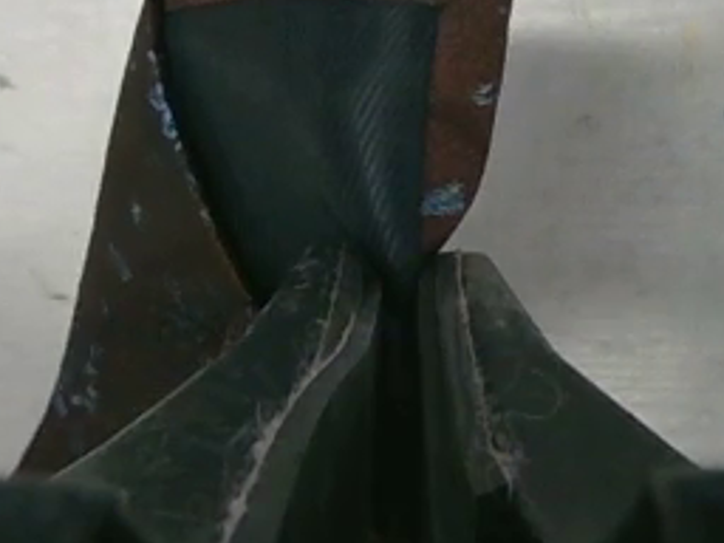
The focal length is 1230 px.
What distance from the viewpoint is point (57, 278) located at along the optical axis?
284 millimetres

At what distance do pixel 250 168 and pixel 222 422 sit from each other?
62 millimetres

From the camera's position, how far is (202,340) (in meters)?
0.156

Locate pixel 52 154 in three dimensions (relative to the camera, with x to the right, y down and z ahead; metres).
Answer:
(-0.069, -0.027, 0.280)

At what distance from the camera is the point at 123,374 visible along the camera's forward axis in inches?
6.45

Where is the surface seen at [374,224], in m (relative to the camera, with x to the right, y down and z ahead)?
(0.002, -0.006, 0.138)

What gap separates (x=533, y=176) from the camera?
247mm

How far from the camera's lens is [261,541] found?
65mm

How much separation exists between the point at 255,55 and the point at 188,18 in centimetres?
1.3

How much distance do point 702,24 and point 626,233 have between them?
0.144ft

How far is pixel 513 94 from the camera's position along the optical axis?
9.67 inches

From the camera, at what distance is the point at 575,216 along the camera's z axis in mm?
246

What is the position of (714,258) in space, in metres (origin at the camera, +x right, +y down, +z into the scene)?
(0.069, -0.003, 0.239)

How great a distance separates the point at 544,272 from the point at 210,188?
11.2 centimetres

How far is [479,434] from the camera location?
0.289ft

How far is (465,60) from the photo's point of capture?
14.2 centimetres
